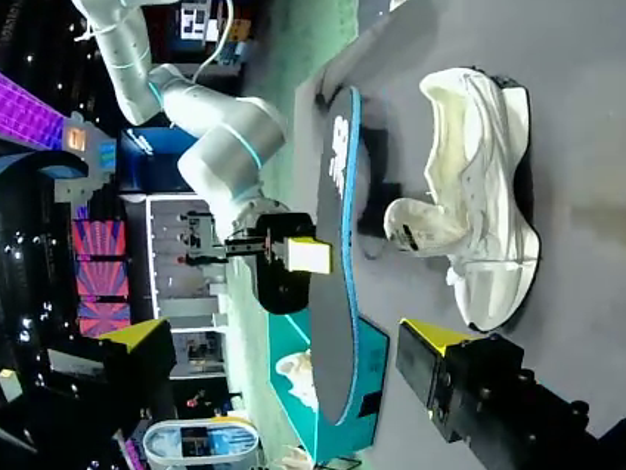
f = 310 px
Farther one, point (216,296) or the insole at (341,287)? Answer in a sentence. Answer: It would be point (216,296).
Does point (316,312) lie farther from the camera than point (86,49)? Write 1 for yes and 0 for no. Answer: 0
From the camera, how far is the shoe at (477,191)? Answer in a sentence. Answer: It's 0.8 feet away.
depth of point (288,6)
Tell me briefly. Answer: About 10.1 feet.
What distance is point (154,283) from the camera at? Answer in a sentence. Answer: It's 21.2 feet away.
